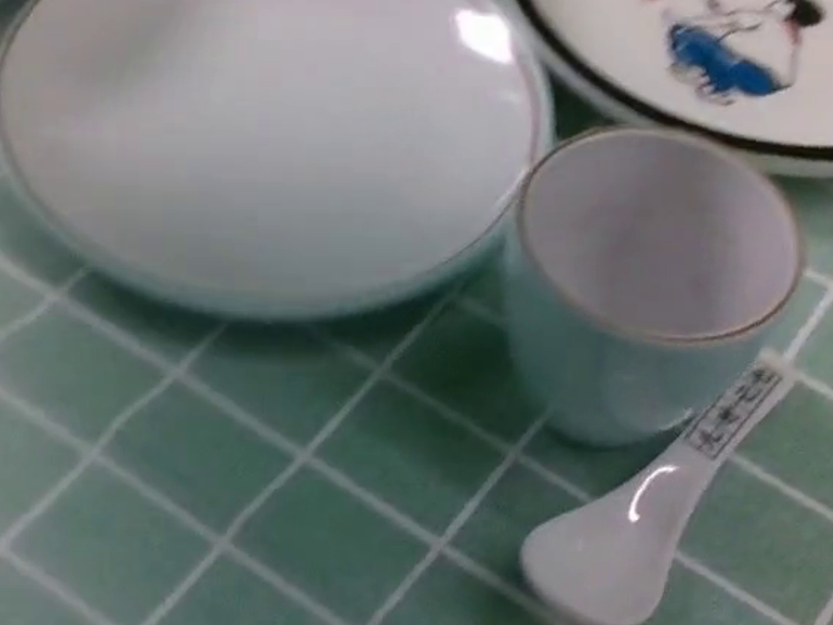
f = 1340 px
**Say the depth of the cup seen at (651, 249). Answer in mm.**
384mm.

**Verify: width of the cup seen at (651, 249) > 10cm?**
No.

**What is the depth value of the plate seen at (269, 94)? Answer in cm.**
46cm.

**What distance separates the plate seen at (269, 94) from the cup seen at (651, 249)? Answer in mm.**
151mm.

